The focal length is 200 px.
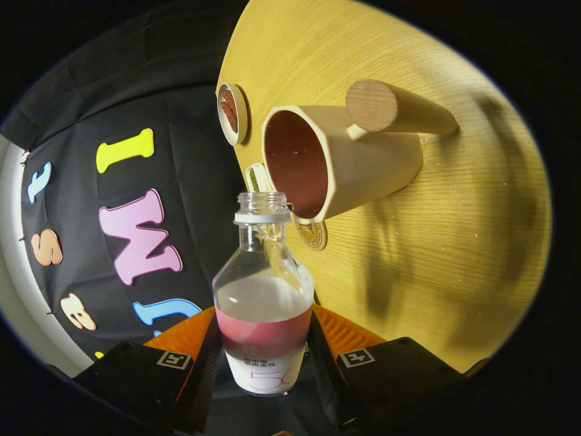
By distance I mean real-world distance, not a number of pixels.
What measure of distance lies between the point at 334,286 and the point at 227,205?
0.490m

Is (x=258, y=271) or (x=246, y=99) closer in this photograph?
(x=258, y=271)

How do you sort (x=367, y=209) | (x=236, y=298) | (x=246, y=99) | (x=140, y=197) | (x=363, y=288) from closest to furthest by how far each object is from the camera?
(x=236, y=298)
(x=367, y=209)
(x=363, y=288)
(x=246, y=99)
(x=140, y=197)

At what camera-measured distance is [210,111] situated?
68.2 cm

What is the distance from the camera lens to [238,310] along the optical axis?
0.090 meters

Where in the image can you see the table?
(449, 242)

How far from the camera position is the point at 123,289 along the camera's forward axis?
0.499 metres

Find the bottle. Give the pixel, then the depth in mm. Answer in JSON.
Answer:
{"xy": [263, 290], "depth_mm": 94}

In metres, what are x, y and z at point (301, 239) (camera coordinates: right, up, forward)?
(0.024, -0.052, 0.417)

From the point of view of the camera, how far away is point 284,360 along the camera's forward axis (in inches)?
3.74

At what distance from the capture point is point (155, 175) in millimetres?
585

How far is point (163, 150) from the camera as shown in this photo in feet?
1.971

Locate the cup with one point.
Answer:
[340, 160]

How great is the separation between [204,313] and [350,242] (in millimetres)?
233

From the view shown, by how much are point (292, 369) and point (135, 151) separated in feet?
2.847

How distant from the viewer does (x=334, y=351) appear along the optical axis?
0.254 feet

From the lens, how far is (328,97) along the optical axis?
227mm

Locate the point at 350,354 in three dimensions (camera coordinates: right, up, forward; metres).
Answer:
(0.031, -0.072, 0.069)

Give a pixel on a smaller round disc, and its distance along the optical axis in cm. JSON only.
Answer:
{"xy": [313, 234], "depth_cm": 37.0}

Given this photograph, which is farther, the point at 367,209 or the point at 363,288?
the point at 363,288

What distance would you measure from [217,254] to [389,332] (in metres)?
0.590

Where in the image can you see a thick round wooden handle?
(394, 109)
